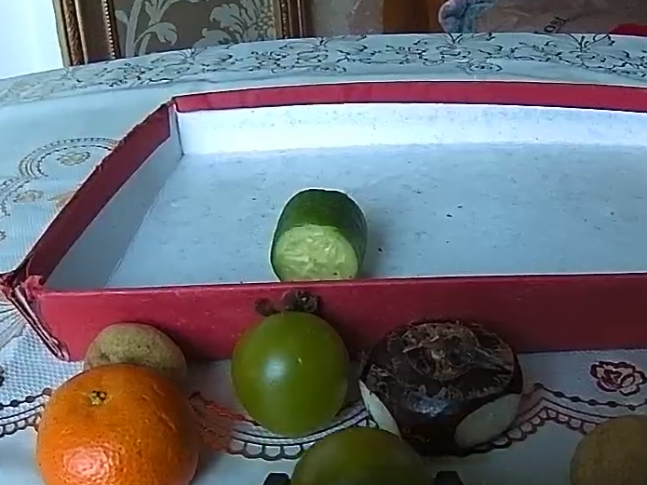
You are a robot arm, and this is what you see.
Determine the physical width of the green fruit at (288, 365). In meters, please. Approximately 0.032 m.
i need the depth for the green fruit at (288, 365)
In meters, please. Approximately 0.185 m.
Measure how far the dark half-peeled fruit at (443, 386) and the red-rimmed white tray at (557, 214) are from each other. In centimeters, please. Approximately 15.0 cm.
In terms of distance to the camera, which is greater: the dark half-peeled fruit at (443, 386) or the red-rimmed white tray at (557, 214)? The red-rimmed white tray.
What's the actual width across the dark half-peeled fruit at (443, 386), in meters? Approximately 0.044 m.
